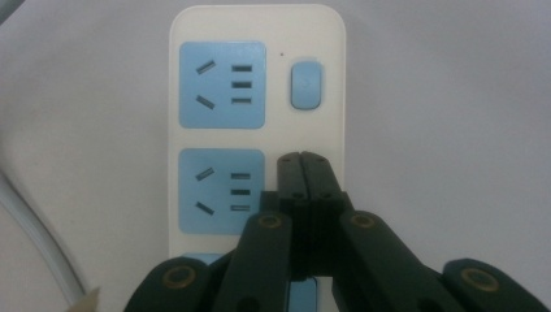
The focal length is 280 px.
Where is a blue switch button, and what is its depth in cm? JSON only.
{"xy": [307, 83], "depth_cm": 10.8}
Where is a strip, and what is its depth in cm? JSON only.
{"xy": [256, 25], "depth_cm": 11.0}
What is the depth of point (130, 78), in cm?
14.1
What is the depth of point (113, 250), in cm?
14.4
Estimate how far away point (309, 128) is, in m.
0.11
